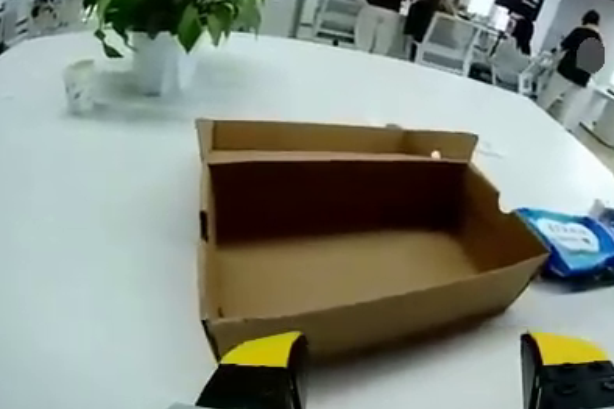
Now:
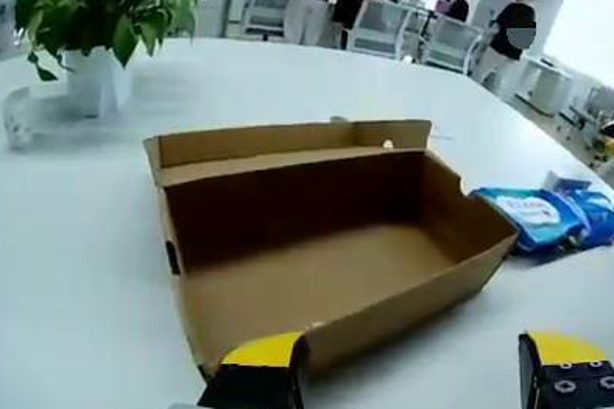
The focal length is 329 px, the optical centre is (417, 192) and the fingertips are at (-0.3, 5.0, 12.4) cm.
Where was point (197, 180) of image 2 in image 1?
[242, 162]
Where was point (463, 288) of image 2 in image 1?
[488, 300]
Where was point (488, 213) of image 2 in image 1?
[522, 230]
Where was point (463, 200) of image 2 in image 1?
[499, 215]
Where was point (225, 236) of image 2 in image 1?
[261, 217]
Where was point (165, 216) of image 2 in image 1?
[206, 189]
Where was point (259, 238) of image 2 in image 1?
[295, 224]
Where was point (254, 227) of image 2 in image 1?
[291, 213]
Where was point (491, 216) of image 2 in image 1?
[525, 234]
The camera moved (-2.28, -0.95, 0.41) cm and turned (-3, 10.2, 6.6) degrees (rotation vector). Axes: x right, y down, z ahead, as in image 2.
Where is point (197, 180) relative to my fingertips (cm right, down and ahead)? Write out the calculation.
Same point in image 1: (242, 162)
Lens distortion: too large to triangulate
Estimated depth ≈ 21.8 cm
Right of the camera ≈ -17.5 cm
Down from the camera ≈ -1.0 cm
Offset = (right, down, depth) − fingertips = (-17.5, -1.0, 21.8) − (-0.3, 5.0, 12.4) = (-17.2, -6.0, 9.4) cm
Between the fingers? no
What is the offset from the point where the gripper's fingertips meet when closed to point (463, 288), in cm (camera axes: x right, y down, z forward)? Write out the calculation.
Same point in image 1: (488, 300)
Lens distortion: small
Without the rotation = (488, 300) rotated by (3, -10.2, -6.6) degrees = (438, 274)
Shift in x = 438 − 463 = -25 px
Pixels from centre = 438 − 417 = 21 px
Depth = (focal length × move right − pixels from centre × move ahead) / shift = (329 × (-2.28) − 21 × 0.41) / (-25) = (-750.12 − 8.61) / (-25) = -758.73 / (-25) = 30.3 cm
Right of the camera ≈ 4.4 cm
Down from the camera ≈ 9.1 cm
Offset = (right, down, depth) − fingertips = (4.4, 9.1, 30.3) − (-0.3, 5.0, 12.4) = (4.7, 4.1, 17.9) cm
Between the fingers? no
